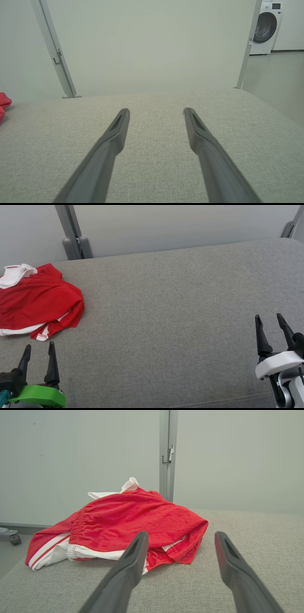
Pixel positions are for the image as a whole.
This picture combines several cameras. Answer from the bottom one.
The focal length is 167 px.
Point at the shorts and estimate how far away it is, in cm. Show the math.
Location: (135, 515)
Opposite edges: (57, 523), (206, 528)
Size in pixels = √((206 − 57)² + (528 − 523)²) = 149 px
Actual size ≈ 25.7 cm
Depth = focal length × actual size ÷ size in pixels = 167 × 25.7 ÷ 149 = 28.8 cm
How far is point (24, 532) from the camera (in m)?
0.856
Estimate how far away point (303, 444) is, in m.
0.630
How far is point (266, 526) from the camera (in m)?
0.382
